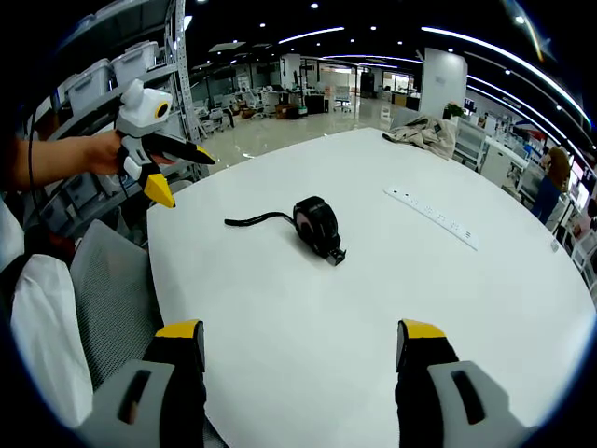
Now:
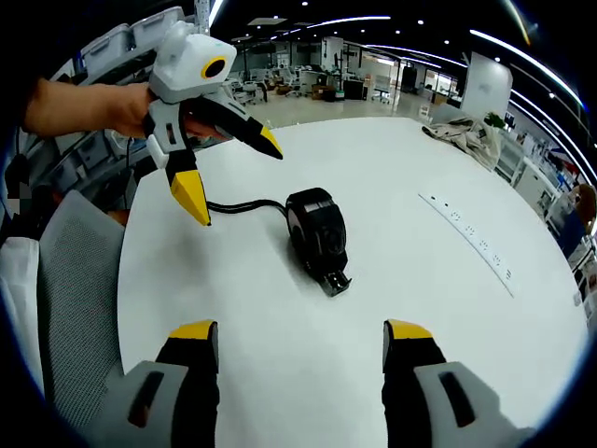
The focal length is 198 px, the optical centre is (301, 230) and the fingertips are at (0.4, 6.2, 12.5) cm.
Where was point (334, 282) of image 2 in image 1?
[335, 255]
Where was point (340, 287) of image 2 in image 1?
[339, 257]
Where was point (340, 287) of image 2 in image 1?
[340, 257]
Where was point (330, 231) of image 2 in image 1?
[328, 221]
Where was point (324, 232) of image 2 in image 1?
[324, 222]
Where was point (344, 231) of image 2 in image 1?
[336, 221]
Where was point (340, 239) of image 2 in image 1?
[335, 226]
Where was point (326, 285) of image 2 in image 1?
[330, 258]
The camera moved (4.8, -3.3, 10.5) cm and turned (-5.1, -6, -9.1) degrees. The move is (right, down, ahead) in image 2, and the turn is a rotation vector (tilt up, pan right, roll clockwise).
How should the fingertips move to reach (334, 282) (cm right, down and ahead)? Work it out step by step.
Match in image 1: (335, 255)
Lens distortion: small
With the camera's turn undone = (335, 255) rotated by (5.1, 6, 9.1) degrees = (353, 244)
Parallax in y = 244 − 282 = -38 px
Pixels from centre = 244 − 230 = 14 px
Depth = (focal length × move down − pixels from centre × move ahead) / parallax = (198 × (-3.3) − 14 × 10.5) / (-38) = (-653.4 − 147) / (-38) = -800.4 / (-38) = 21.1 cm
Right of the camera ≈ 3.6 cm
Down from the camera ≈ 5.7 cm
Offset = (right, down, depth) − fingertips = (3.6, 5.7, 21.1) − (0.4, 6.2, 12.5) = (3.2, -0.5, 8.6) cm
If I closed now, would that point be between the fingertips? no
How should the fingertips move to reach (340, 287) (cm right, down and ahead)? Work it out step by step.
Match in image 1: (339, 257)
Lens distortion: small
With the camera's turn undone = (339, 257) rotated by (5.1, 6, 9.1) degrees = (357, 247)
Parallax in y = 247 − 287 = -40 px
Pixels from centre = 247 − 230 = 17 px
Depth = (focal length × move down − pixels from centre × move ahead) / parallax = (198 × (-3.3) − 17 × 10.5) / (-40) = (-653.4 − 178.5) / (-40) = -831.9 / (-40) = 20.8 cm
Right of the camera ≈ 4.2 cm
Down from the camera ≈ 6.2 cm
Offset = (right, down, depth) − fingertips = (4.2, 6.2, 20.8) − (0.4, 6.2, 12.5) = (3.8, 0.0, 8.3) cm
If I closed now, would that point be between the fingertips? no
